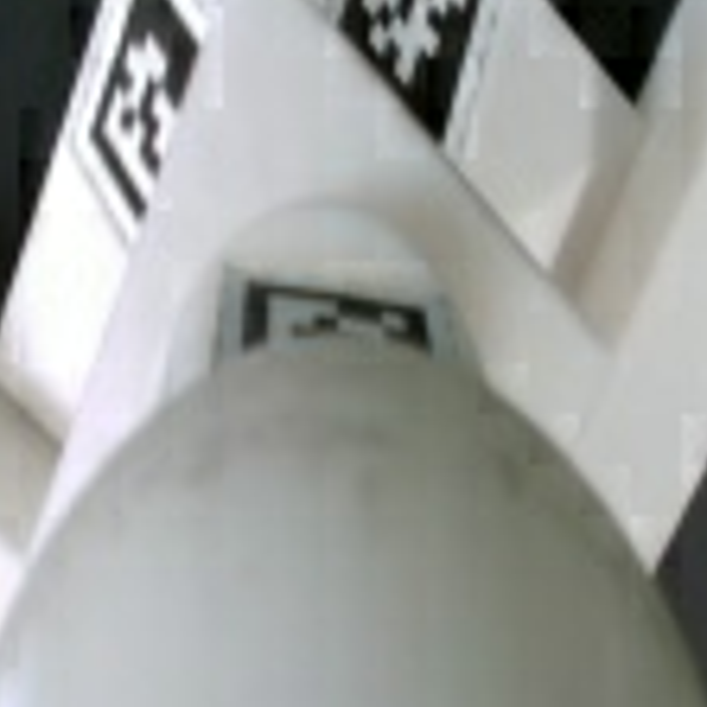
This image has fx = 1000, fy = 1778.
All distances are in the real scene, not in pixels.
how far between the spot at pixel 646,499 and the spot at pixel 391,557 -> 11.8 centimetres
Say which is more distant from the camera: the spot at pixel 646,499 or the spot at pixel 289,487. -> the spot at pixel 646,499
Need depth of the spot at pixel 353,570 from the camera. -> 6.1 centimetres
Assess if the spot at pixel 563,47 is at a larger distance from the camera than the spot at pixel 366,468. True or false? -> true
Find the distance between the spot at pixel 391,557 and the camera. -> 6.2 centimetres
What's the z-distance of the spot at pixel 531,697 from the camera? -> 6.1 centimetres
